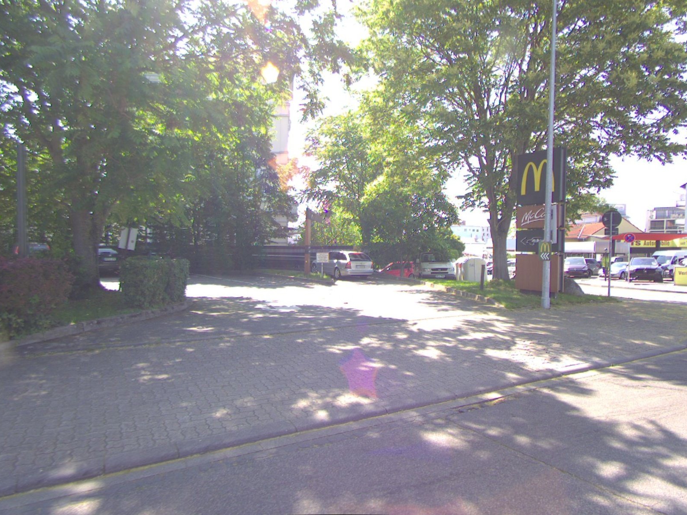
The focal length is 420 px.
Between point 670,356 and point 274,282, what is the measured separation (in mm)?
13459

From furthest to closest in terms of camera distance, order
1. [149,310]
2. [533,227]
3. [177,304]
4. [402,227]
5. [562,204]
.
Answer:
[402,227] > [562,204] > [533,227] > [177,304] > [149,310]

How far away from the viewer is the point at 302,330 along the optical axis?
7676mm

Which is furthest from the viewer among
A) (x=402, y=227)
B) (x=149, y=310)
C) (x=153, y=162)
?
(x=402, y=227)

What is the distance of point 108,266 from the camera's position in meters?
19.4

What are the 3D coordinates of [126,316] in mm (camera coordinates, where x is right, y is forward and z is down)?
(-4071, 7888, 1056)

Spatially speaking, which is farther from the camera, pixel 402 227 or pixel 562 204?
pixel 402 227

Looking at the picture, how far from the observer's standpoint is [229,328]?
7349mm

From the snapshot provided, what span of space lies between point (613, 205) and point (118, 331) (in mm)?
18225

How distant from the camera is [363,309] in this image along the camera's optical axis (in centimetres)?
1011

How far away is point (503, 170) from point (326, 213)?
569 inches

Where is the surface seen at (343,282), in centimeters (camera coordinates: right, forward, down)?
(-2, 1859, 105)

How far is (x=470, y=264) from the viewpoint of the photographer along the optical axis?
2393cm

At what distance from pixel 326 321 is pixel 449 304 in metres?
4.25

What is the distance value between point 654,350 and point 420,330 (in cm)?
403

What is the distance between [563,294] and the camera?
13.1 m

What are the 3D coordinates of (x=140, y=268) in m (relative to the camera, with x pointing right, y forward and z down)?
(-4.08, 8.50, 0.21)

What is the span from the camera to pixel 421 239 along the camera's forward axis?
854 inches

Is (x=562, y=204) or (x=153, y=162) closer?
(x=153, y=162)

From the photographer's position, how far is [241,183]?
75.3ft

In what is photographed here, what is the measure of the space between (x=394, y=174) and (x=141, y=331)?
40.7ft

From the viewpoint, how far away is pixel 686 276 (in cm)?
2538

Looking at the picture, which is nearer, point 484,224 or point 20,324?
point 20,324
